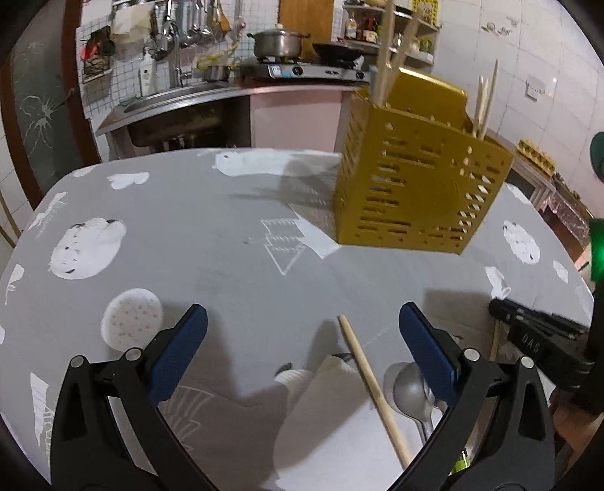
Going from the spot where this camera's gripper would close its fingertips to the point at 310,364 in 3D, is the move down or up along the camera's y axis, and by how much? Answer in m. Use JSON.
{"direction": "down", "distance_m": 0.047}

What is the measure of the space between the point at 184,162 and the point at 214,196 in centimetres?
10.8

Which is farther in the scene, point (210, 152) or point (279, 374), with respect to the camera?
point (210, 152)

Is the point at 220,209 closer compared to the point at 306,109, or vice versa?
the point at 220,209

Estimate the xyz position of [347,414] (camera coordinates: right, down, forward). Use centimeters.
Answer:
(2.9, 10.9, 11.5)

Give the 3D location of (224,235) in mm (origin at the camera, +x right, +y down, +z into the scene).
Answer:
(-71, -5, 208)

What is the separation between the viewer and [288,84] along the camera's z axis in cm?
83.6

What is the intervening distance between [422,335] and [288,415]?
0.095 meters

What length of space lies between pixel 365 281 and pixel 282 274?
6.9 cm

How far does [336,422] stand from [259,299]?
10.5 centimetres

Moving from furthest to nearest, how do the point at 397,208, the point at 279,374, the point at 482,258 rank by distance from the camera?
the point at 482,258, the point at 397,208, the point at 279,374

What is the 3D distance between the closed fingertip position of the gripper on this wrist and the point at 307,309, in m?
0.040

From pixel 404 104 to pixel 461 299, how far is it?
197 mm

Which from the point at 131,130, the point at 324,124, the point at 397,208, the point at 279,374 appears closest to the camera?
the point at 279,374

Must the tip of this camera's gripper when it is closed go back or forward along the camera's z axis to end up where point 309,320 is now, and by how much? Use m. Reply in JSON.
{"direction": "forward", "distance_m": 0.030}

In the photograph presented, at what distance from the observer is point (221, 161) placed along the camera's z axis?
0.293 metres

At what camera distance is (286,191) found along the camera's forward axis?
26.1 cm

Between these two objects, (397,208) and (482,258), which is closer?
(397,208)

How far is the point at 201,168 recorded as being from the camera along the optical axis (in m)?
0.282

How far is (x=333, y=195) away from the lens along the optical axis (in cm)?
26.5

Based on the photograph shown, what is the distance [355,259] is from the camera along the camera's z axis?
20.4 cm

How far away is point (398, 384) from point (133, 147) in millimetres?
1093

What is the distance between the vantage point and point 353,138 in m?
0.177

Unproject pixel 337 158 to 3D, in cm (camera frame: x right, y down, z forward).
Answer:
(5.1, -11.7, 31.6)

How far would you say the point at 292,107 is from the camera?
0.958m

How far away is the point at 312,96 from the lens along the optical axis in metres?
0.974

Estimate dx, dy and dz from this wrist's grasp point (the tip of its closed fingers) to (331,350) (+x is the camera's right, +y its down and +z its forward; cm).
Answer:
(2.0, 4.0, 1.6)
